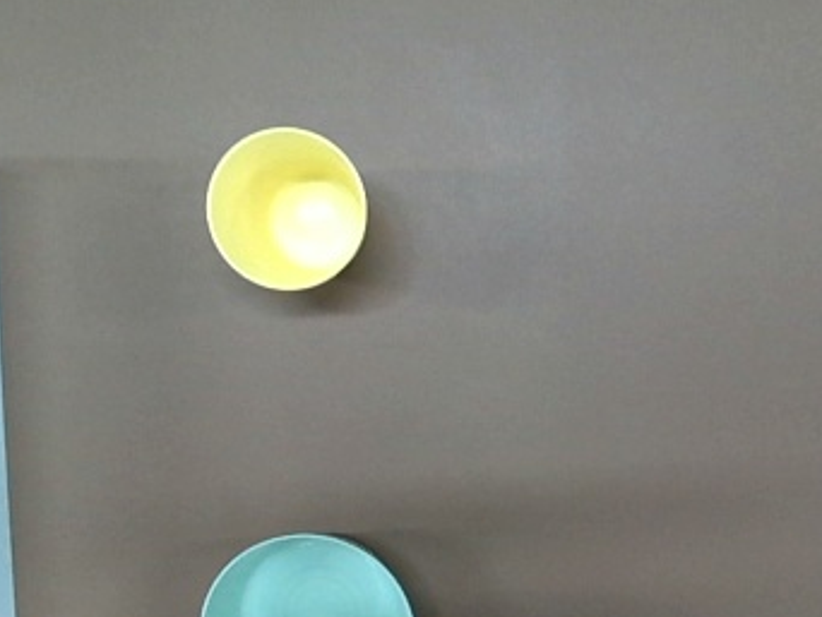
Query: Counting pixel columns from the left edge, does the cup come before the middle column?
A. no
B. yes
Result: B. yes
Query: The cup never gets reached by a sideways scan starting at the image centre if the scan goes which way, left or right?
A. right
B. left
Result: A. right
